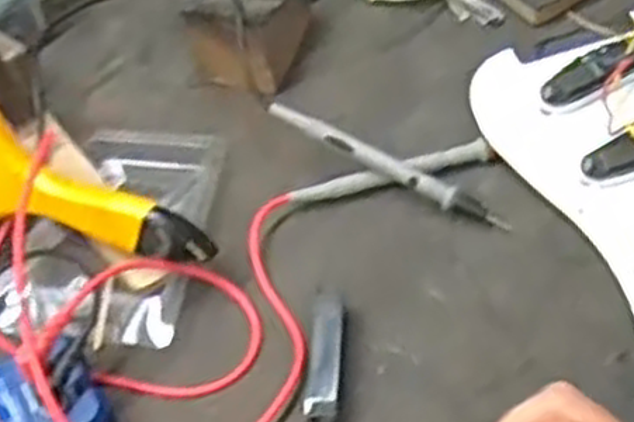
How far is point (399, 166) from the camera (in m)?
0.52
